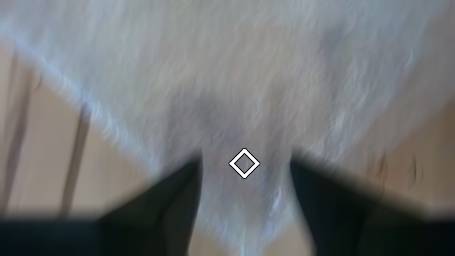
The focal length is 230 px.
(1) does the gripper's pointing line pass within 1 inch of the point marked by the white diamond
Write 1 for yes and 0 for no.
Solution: 1
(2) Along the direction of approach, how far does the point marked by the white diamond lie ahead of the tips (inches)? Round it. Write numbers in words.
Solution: one inch
